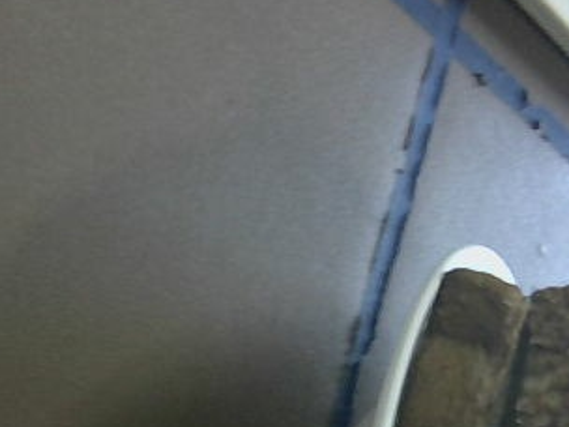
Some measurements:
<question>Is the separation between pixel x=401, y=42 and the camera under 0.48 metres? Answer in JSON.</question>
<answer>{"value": true}</answer>
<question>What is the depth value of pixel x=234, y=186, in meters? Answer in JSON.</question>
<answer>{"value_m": 0.214}</answer>
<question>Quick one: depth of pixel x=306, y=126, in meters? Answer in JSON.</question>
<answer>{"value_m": 0.231}</answer>
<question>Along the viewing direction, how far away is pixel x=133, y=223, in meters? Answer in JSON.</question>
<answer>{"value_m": 0.194}</answer>
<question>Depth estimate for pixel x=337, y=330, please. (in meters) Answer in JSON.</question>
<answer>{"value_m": 0.239}</answer>
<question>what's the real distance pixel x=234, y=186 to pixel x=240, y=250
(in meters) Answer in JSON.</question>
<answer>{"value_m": 0.016}</answer>
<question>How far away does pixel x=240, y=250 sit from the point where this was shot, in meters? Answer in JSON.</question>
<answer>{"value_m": 0.216}</answer>
